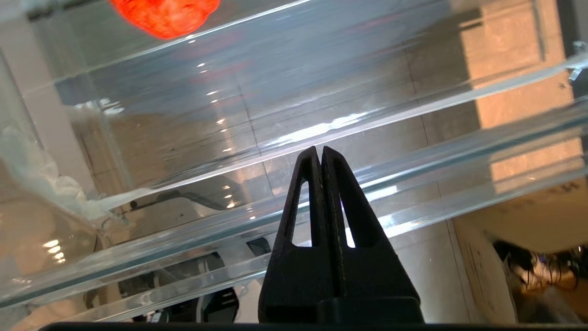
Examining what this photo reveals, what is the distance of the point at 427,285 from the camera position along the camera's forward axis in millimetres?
1118

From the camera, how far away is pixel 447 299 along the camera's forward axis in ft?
3.69
